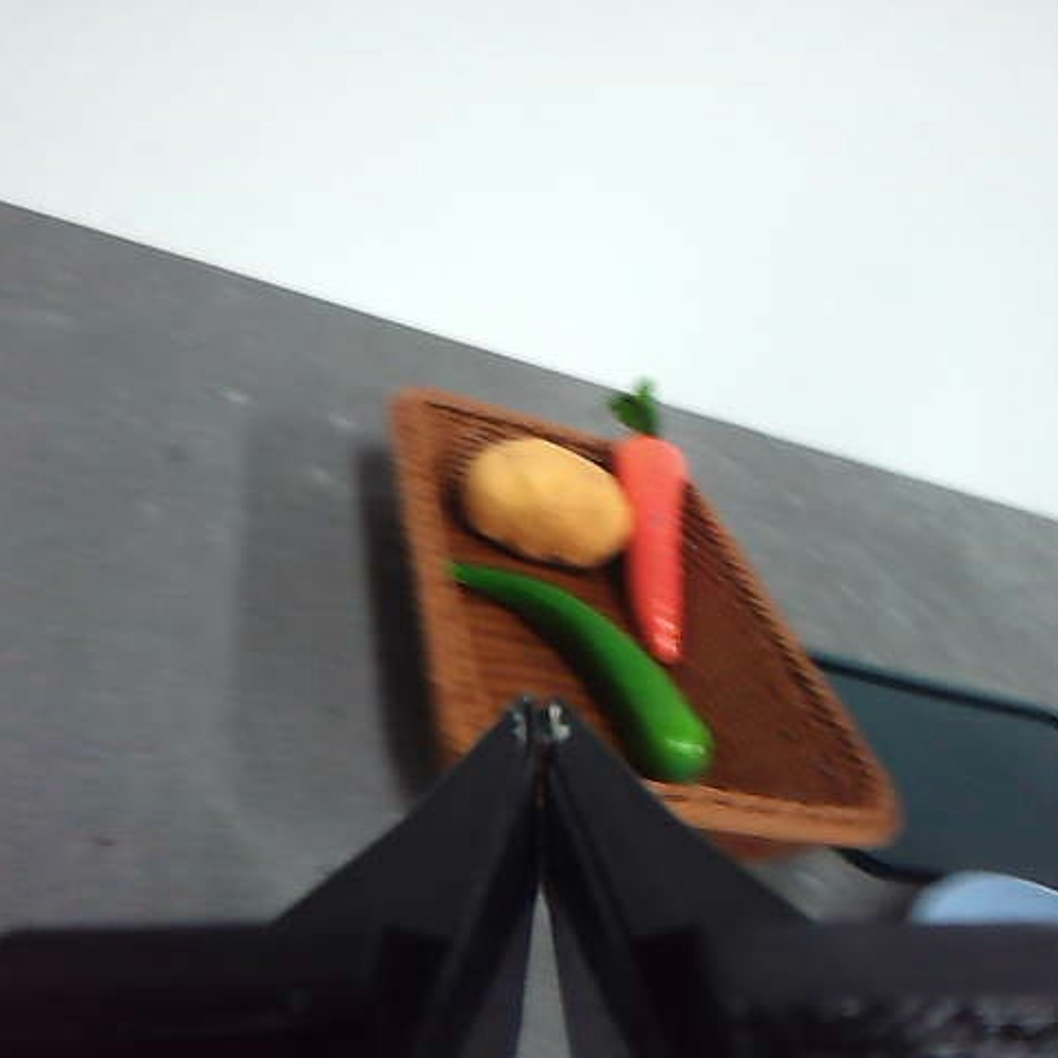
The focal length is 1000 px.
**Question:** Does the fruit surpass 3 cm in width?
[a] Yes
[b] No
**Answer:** a

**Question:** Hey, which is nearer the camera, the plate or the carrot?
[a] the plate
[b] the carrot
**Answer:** a

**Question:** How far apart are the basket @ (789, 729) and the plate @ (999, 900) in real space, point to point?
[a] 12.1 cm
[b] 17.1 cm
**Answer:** a

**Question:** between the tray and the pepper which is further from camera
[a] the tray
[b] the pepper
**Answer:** a

